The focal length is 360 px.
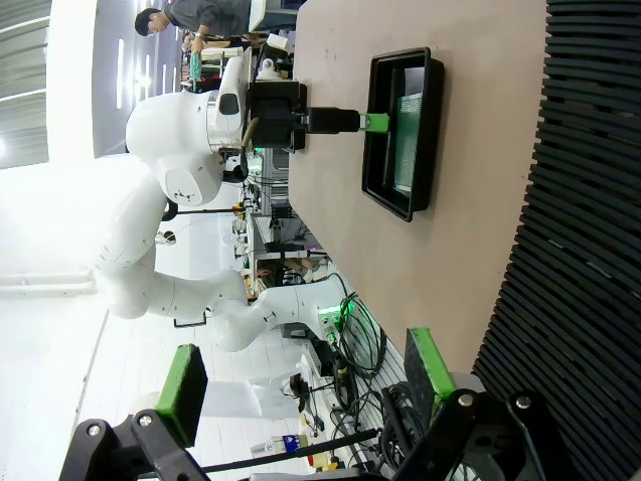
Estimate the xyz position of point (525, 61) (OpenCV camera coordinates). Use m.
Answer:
(0.168, -0.148, 0.240)

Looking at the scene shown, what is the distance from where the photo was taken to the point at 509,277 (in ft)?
0.850

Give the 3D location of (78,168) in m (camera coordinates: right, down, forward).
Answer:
(-2.824, -0.858, 3.551)

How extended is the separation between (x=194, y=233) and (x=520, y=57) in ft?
9.082

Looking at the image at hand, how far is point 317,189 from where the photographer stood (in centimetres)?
81.5

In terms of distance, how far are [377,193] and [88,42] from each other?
4.309 m

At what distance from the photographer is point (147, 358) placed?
3.145 metres

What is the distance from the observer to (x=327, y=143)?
737 millimetres

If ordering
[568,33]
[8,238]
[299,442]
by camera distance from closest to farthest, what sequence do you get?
[568,33] → [299,442] → [8,238]

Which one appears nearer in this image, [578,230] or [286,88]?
[578,230]

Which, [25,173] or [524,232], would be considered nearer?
[524,232]

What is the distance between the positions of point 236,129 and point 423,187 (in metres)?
0.228

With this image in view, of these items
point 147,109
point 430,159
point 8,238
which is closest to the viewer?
point 430,159

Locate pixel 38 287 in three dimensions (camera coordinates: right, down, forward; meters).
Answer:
(-3.753, 0.596, 3.786)

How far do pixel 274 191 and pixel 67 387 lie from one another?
8.613ft

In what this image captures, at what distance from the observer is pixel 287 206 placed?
9.436 ft

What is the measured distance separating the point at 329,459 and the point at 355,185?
933mm

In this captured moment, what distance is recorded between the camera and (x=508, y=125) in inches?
10.73

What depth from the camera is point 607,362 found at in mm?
171

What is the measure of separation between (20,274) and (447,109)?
5.410m

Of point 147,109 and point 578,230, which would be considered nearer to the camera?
point 578,230

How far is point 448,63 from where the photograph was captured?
0.341 meters

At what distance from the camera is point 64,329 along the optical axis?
10.921 feet
